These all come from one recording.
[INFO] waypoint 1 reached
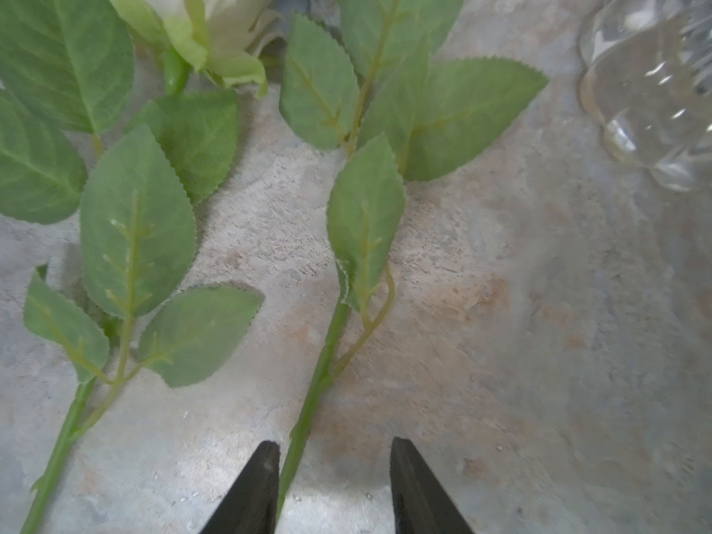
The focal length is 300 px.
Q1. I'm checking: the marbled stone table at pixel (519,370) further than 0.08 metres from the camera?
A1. Yes

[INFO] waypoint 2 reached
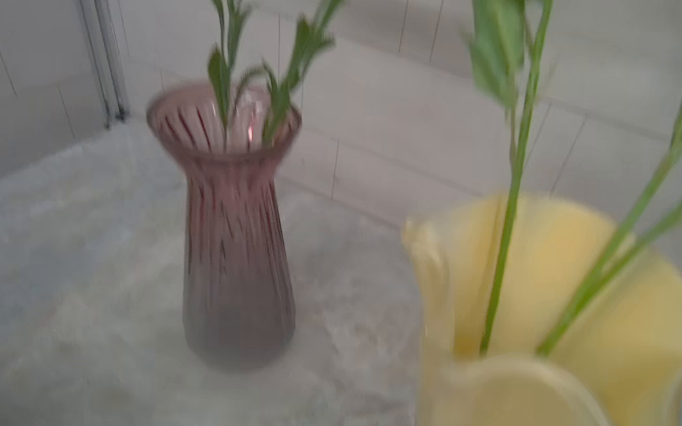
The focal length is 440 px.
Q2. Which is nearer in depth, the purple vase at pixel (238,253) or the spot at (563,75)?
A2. The purple vase at pixel (238,253)

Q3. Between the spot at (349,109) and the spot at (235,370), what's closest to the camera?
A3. The spot at (235,370)

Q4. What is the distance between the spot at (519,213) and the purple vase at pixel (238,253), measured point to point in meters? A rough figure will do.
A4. Approx. 0.22 metres

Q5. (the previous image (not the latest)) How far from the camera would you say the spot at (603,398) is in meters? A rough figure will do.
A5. Approx. 0.12 metres

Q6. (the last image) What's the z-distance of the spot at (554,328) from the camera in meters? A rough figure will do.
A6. Approx. 0.25 metres

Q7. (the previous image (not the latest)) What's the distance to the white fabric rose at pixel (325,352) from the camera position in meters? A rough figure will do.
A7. Approx. 0.12 metres

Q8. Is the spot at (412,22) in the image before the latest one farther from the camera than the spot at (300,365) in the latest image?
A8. No

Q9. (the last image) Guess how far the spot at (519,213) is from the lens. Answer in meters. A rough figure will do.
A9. Approx. 0.25 metres

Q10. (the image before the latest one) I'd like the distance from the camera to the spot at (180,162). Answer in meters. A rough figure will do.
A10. Approx. 0.11 metres

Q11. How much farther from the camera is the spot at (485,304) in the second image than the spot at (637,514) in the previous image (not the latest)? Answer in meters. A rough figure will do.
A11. 0.14 metres

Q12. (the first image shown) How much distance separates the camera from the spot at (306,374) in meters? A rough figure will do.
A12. Approx. 0.12 metres

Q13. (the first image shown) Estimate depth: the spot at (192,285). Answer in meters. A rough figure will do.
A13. Approx. 0.12 metres

